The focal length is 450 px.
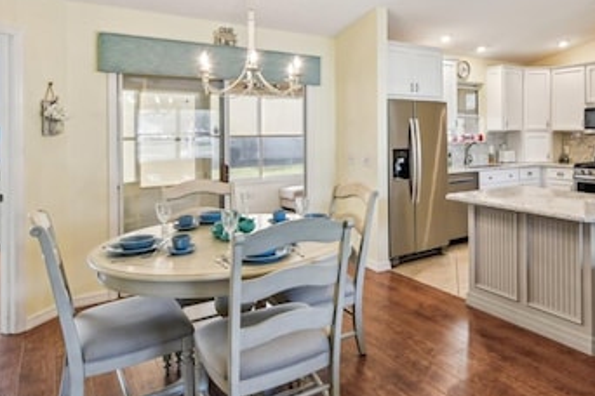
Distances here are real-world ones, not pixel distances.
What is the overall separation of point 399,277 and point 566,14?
11.2ft

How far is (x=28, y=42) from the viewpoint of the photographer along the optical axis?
3391 millimetres

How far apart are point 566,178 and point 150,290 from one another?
5.41 metres

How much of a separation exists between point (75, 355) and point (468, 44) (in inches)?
200

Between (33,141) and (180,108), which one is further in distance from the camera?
(180,108)

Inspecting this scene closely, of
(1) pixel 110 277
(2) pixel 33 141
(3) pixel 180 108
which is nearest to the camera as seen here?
(1) pixel 110 277

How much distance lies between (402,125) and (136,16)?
2.58m

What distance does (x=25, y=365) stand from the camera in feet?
10.2

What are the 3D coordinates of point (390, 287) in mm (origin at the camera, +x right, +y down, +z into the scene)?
(846, 759, 3968)

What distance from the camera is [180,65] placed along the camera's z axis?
13.3 feet

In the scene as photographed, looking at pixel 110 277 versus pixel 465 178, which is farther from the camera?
pixel 465 178

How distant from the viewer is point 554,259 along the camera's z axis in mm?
2725

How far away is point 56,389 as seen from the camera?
9.14ft

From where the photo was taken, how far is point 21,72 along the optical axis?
3.34 meters

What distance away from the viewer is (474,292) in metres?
3.38

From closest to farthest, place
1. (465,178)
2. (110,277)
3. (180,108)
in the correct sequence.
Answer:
(110,277) < (180,108) < (465,178)

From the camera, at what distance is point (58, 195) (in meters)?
3.76

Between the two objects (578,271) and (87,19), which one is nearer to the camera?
(578,271)

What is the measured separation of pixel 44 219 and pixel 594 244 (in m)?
2.85

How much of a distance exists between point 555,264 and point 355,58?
2.74 m

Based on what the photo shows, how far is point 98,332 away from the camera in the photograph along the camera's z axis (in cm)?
223

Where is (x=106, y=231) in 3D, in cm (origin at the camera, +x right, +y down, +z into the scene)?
(-148, 23, 404)

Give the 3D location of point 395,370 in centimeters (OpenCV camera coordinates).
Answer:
(58, 96, 264)
